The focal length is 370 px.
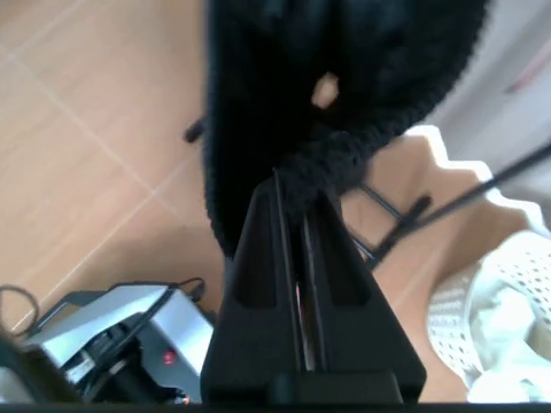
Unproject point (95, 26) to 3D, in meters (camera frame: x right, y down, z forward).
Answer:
(-0.717, -0.719, 1.454)

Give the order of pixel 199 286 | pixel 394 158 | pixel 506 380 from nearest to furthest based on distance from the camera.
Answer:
pixel 506 380 < pixel 199 286 < pixel 394 158

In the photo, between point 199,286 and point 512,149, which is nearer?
point 199,286

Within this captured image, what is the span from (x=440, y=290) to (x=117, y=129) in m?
1.219

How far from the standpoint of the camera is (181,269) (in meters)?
1.219

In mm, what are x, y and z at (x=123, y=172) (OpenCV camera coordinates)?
(-539, -120, 1303)

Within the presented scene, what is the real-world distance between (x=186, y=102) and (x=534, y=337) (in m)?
1.367

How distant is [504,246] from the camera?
896 mm

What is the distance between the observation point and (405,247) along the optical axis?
1.244m

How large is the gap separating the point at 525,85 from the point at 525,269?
502mm

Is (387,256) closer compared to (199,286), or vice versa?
(199,286)

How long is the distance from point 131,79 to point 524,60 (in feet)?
4.098

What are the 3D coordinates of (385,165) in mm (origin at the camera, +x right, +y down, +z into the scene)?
(383, -143, 1318)

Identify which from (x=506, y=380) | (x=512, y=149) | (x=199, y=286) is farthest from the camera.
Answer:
(x=512, y=149)

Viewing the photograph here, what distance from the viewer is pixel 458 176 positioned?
1315mm

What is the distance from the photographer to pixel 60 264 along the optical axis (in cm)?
119.7

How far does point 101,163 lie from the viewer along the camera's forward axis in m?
1.308

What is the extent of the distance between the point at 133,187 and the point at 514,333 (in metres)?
1.284

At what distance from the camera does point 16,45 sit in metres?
1.426

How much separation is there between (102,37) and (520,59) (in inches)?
55.63

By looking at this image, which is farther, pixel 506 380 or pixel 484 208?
pixel 484 208

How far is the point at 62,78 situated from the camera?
1.393 meters

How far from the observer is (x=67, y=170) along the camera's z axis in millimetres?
1294
